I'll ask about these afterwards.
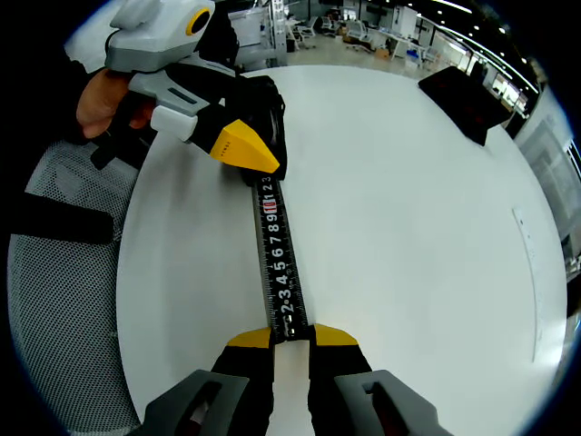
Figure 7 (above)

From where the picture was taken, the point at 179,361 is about 4.4 inches away.
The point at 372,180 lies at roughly 6.6 inches from the camera.
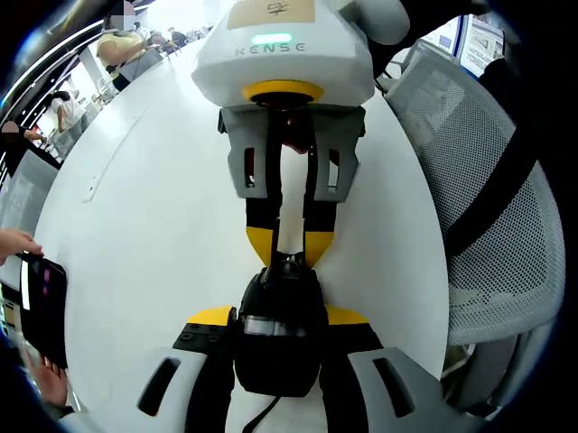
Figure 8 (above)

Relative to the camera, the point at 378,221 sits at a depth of 7.2 inches.
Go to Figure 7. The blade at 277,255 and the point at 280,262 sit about 0.2 inches from each other.
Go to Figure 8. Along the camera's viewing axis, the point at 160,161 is 9.8 inches out.
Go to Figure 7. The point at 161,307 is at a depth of 5.1 inches.
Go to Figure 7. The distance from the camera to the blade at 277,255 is 4.9 inches.
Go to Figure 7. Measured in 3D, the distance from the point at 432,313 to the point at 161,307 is 9.1 inches.
